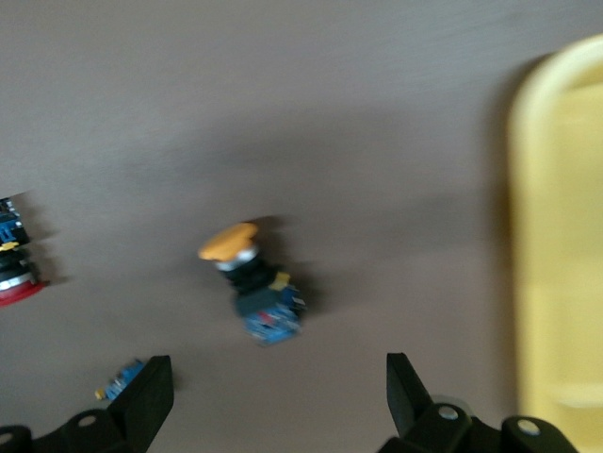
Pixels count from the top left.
[request] Is it the case that point 358,271 lies farther from the camera than point 410,433? Yes or no?
[reply] yes
[request] does point 148,28 sit further than 0.1 m away from the lens
Yes or no?
[reply] yes
[request] I'd like the distance from the camera to point 508,158.
[reply] 0.211 m
